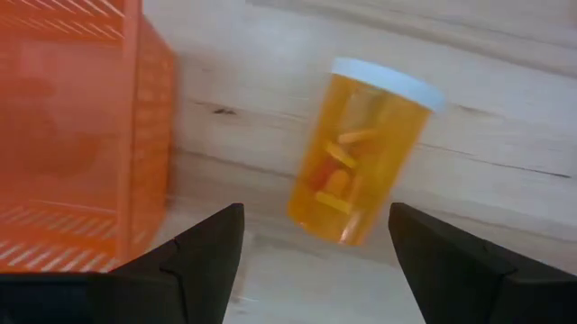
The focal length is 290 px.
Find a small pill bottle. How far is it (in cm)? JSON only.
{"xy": [365, 153], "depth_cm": 13.4}
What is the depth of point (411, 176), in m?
0.145
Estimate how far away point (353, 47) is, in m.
0.137
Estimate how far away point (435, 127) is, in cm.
14.0
